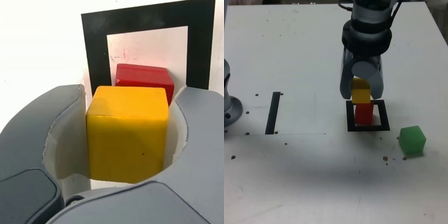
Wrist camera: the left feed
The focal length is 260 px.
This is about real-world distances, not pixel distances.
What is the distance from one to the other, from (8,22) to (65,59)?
0.055 meters

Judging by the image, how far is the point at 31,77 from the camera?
221mm

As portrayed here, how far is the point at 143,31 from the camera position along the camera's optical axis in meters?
0.201

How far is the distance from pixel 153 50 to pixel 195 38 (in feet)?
0.105

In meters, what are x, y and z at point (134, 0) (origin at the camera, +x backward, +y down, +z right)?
(-0.191, -0.082, 0.016)

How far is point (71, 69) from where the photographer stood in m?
0.217

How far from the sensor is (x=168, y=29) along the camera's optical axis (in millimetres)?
200

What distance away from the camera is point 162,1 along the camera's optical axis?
7.52 inches

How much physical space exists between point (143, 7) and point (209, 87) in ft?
0.281

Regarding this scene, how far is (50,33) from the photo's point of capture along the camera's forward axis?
203 mm

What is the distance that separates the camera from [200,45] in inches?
8.07

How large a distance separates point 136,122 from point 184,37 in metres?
0.111

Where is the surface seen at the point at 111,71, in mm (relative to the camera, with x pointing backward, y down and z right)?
(-217, -34, -1)

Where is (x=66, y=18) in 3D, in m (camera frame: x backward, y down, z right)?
(-0.197, -0.073, -0.035)

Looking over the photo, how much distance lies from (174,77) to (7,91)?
14.8cm

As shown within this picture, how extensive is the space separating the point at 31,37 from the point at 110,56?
2.63 inches

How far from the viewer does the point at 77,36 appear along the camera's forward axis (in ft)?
0.668

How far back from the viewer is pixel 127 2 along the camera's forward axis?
0.628ft
